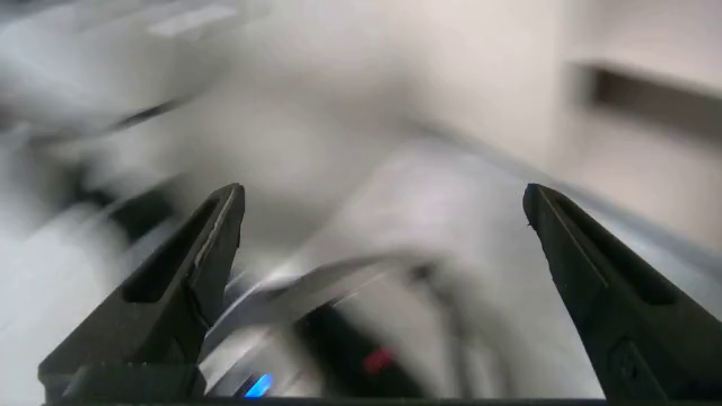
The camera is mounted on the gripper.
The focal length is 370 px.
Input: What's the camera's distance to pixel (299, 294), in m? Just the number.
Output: 0.746
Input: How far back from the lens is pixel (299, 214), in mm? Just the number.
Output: 1013
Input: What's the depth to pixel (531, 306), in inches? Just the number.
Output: 27.8
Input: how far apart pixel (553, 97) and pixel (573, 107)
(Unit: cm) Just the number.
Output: 3.0
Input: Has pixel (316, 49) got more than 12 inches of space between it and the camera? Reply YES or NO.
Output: YES
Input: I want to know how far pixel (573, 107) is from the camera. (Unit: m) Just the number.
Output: 0.489
